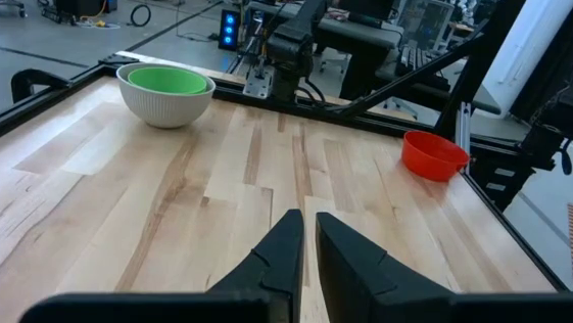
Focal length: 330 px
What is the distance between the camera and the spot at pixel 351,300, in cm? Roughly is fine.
I'd say 7 cm.
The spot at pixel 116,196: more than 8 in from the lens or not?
yes
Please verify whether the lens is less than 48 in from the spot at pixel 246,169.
yes
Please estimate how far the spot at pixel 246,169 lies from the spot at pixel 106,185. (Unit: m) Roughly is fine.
That's roughly 0.18 m.
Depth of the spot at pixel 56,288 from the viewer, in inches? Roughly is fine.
It's 10 in away.
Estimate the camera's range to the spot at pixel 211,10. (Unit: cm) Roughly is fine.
Around 569 cm.
